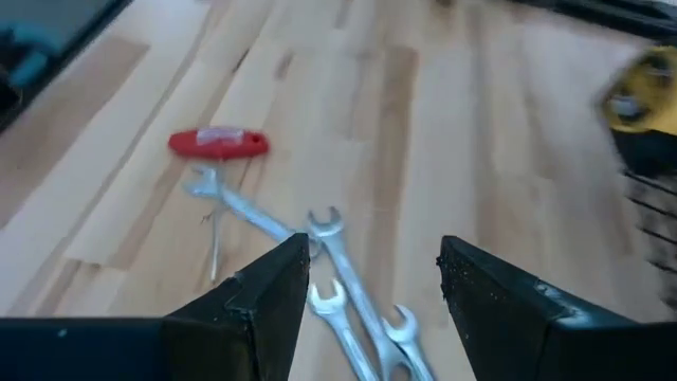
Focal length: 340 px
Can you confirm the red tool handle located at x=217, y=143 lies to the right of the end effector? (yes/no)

no

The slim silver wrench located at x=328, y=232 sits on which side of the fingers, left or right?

Left, judging by the image.

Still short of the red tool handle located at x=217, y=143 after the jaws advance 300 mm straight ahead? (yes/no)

no

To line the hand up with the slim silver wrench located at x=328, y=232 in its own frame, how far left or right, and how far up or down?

You'd move 21 mm to the left and 64 mm down.

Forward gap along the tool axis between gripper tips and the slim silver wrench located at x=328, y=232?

137 mm more.

